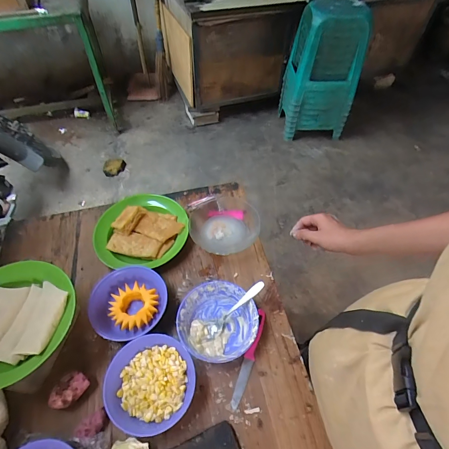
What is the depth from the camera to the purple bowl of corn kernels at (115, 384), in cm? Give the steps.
Edge pixels: (149, 334), (149, 437)
Actual span across the view ≈ 17.3 cm
Span in pixels = 437 - 334 = 103 px
Focal length ≈ 300 px
Depth = focal length * actual span / span in pixels = 300 * 17.3 / 103 = 50.4 cm
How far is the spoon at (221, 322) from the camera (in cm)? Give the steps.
Edge pixels: (210, 330), (264, 286)
Actual span across the view ≈ 13.4 cm
Span in pixels = sqrt((264 - 210)^2 + (330 - 286)^2) = 70 px
Depth = focal length * actual span / span in pixels = 300 * 13.4 / 70 = 57.4 cm
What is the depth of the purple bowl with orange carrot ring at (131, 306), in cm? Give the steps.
Edge pixels: (88, 304), (167, 304)
Actual span across the view ≈ 15.7 cm
Span in pixels = 167 - 88 = 79 px
Depth = focal length * actual span / span in pixels = 300 * 15.7 / 79 = 59.6 cm
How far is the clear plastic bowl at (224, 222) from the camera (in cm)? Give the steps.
Edge pixels: (189, 225), (260, 225)
Actual span across the view ≈ 16.5 cm
Span in pixels = 260 - 189 = 71 px
Depth = focal length * actual span / span in pixels = 300 * 16.5 / 71 = 69.7 cm
